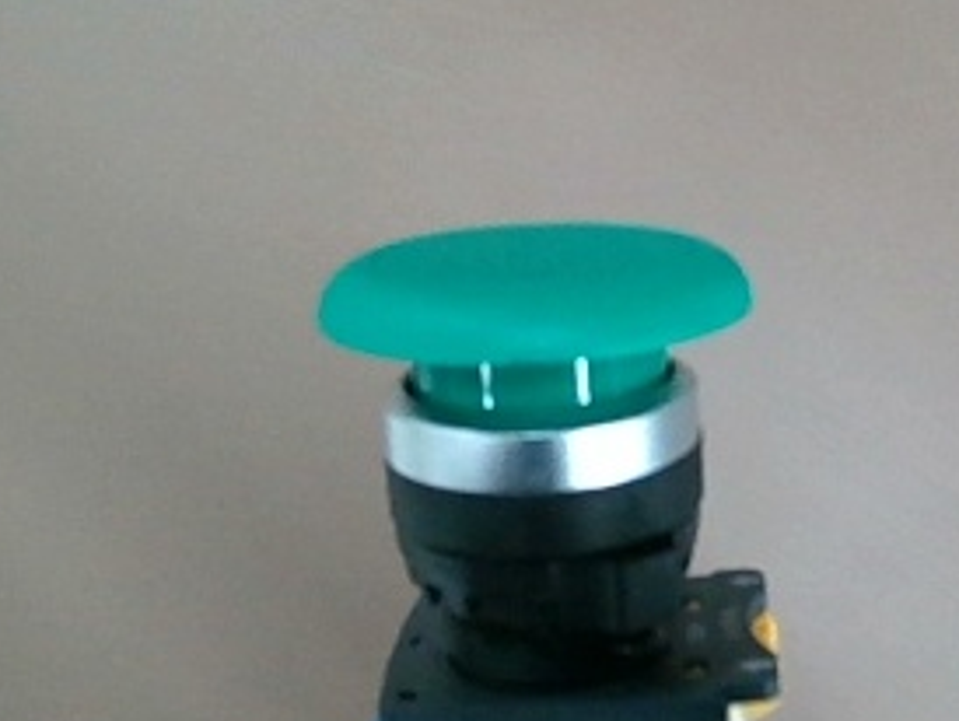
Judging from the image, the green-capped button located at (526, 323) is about 4 centimeters long.
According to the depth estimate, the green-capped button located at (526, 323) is 11 centimeters from the camera.
